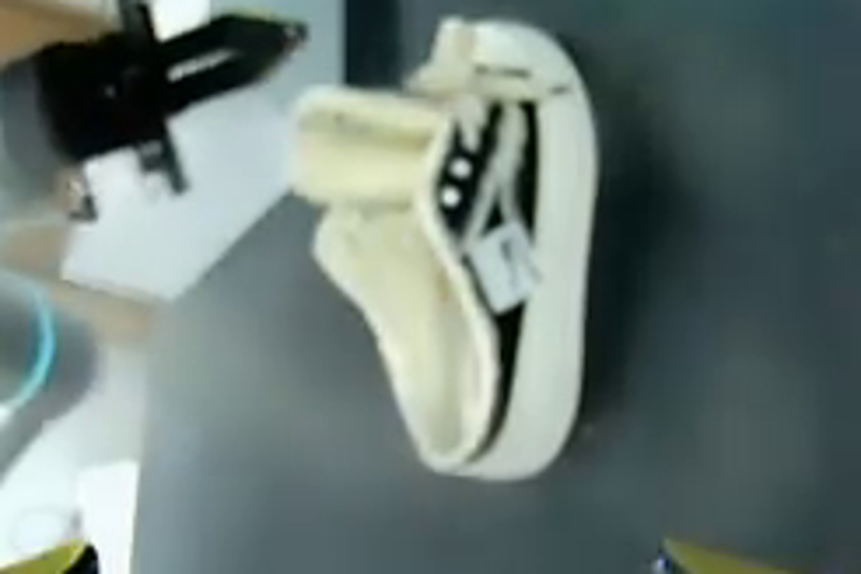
Input: Give me the width of the shoe located at (x=467, y=257), please. Reply in plain English.
Output: Somewhere near 14.0 cm.
Input: Need depth of the shoe located at (x=467, y=257) from the camera. Reply in plain English.
Output: Approximately 33.4 cm.
